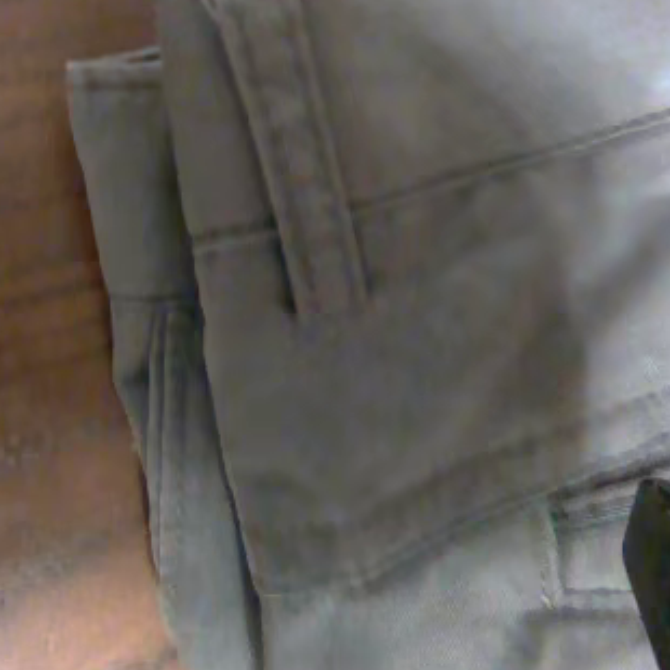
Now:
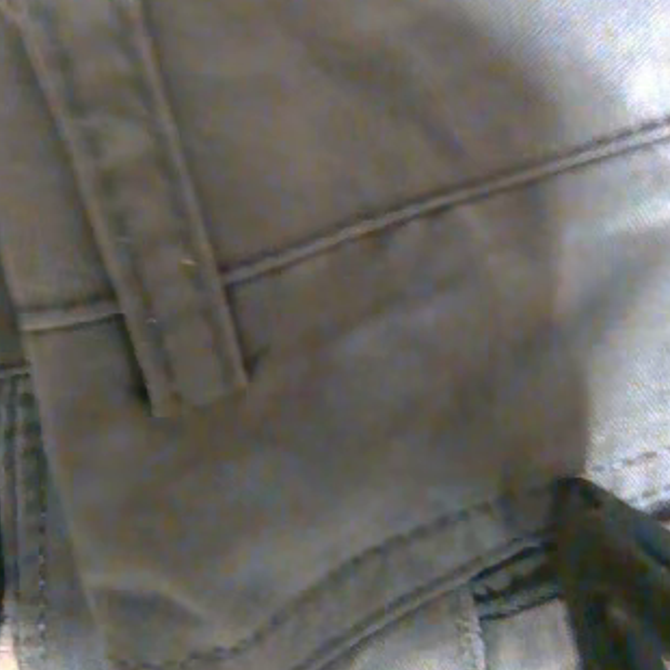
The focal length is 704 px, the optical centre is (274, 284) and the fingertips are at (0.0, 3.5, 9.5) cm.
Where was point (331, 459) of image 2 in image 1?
[433, 370]
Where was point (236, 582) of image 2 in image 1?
[351, 471]
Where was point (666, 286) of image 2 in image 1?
out of view
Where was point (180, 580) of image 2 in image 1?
[306, 465]
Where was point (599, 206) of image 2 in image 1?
[635, 172]
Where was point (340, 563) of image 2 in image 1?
[440, 466]
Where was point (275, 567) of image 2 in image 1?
[383, 462]
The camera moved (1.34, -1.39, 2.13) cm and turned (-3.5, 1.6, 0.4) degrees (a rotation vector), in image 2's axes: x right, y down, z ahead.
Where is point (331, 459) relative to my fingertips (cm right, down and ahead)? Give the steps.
Same point in image 1: (433, 370)
Lens distortion: small
Without the rotation = (433, 370) rotated by (3.5, -1.6, -0.4) degrees = (412, 325)
Disparity in y = 325 - 459 = -134 px
Pixels from centre = 325 - 284 = 41 px
Depth = (focal length * move down - pixels from centre * move ahead) / disparity = (704 * (-1.39) - 41 * 2.13) / (-134) = (-978.56 - 87.33) / (-134) = -1065.89 / (-134) = 8.0 cm
Right of the camera = (x - centre x) * depth / focal length = (331 - 274) * 8.0 / 704 = 0.6 cm
Down from the camera = (y - centre y) * depth / focal length = (459 - 284) * 8.0 / 704 = 2.0 cm
Offset = (right, down, depth) - fingertips = (0.6, 2.0, 8.0) - (0.0, 3.5, 9.5) = (0.6, -1.5, -1.5) cm
Between the fingers? no
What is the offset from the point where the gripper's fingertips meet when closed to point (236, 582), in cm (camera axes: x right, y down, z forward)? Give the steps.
Same point in image 1: (351, 471)
Lens distortion: small
Without the rotation = (351, 471) rotated by (3.5, -1.6, -0.4) degrees = (331, 425)
Disparity in y = 425 - 582 = -157 px
Pixels from centre = 425 - 284 = 141 px
Depth = (focal length * move down - pixels from centre * move ahead) / disparity = (704 * (-1.39) - 141 * 2.13) / (-157) = (-978.56 - 300.33) / (-157) = -1278.89 / (-157) = 8.1 cm
Right of the camera = (x - centre x) * depth / focal length = (236 - 274) * 8.1 / 704 = -0.4 cm
Down from the camera = (y - centre y) * depth / focal length = (582 - 284) * 8.1 / 704 = 3.4 cm
Offset = (right, down, depth) - fingertips = (-0.4, 3.4, 8.1) - (0.0, 3.5, 9.5) = (-0.4, -0.1, -1.4) cm
Between the fingers? yes
